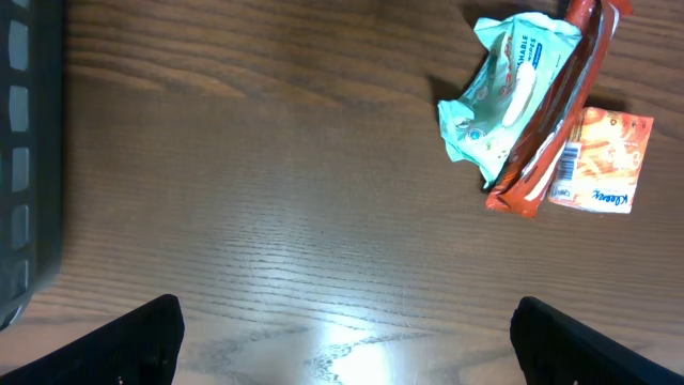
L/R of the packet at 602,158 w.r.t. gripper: right
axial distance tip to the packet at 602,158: 166 mm
